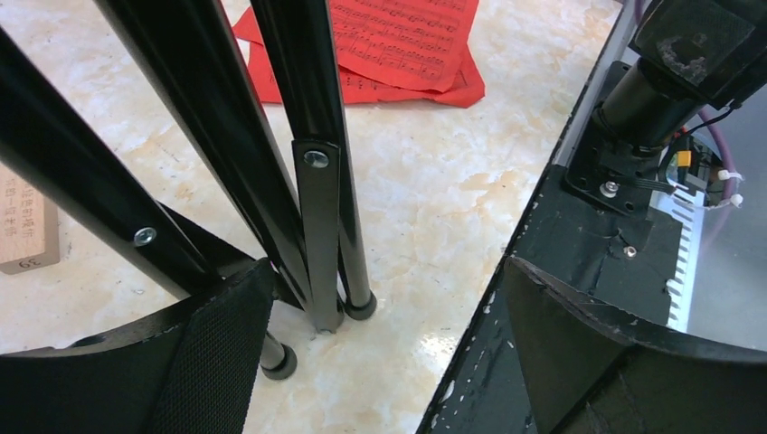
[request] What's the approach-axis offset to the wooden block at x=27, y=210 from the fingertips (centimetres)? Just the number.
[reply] 6.8
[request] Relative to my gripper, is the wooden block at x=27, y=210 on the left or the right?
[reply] left
